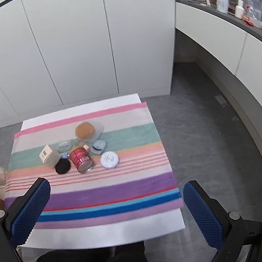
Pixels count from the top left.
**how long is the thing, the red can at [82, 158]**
Around 7.4cm.

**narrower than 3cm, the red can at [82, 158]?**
Nope.

